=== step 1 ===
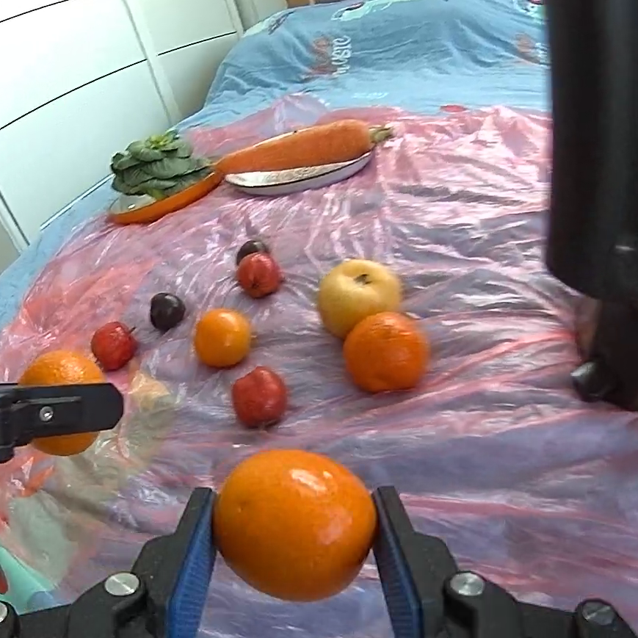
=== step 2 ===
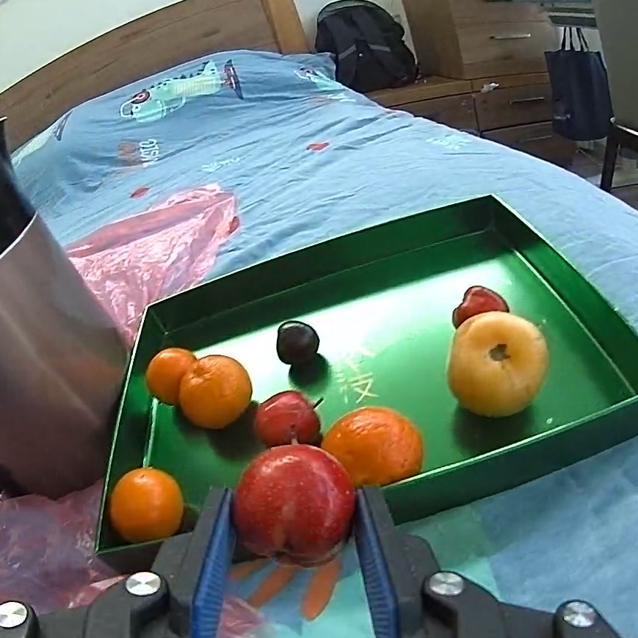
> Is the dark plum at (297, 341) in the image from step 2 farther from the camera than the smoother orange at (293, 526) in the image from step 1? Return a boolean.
true
